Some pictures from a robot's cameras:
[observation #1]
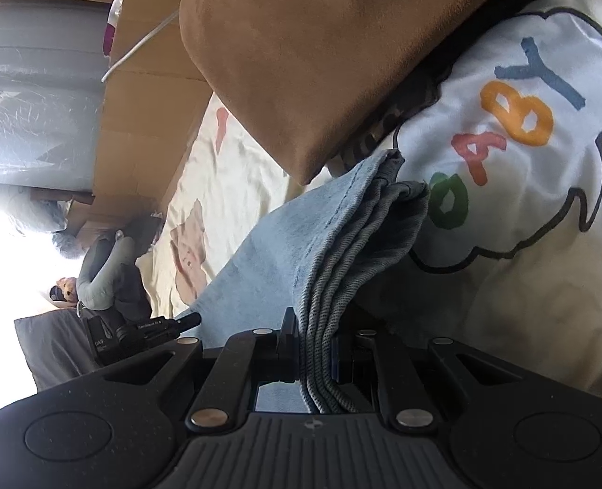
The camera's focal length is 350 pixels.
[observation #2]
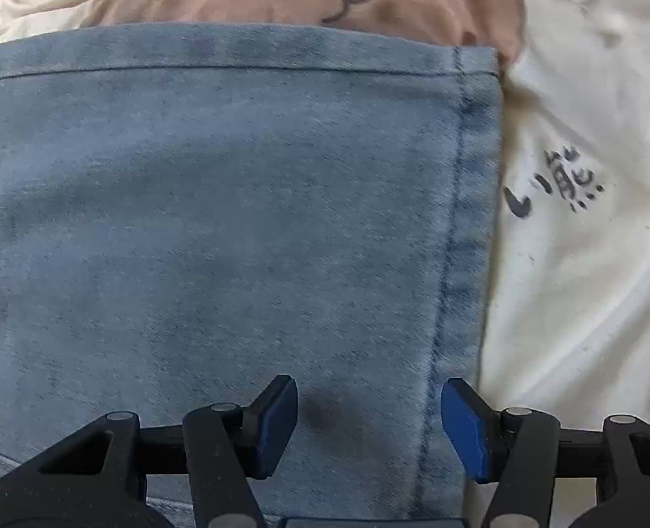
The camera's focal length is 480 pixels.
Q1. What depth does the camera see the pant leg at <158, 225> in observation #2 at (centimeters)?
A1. roughly 19.0cm

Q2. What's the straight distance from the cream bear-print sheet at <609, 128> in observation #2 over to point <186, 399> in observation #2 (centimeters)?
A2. roughly 20.5cm

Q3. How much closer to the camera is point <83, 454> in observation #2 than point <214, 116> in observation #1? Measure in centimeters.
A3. 45.9cm

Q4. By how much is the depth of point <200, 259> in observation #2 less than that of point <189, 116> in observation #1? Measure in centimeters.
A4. 49.1cm

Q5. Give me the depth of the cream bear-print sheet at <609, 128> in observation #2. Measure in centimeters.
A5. roughly 16.8cm

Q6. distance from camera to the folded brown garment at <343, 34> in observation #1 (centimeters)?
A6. roughly 17.7cm

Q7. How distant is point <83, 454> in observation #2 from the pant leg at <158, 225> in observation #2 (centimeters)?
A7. roughly 12.5cm

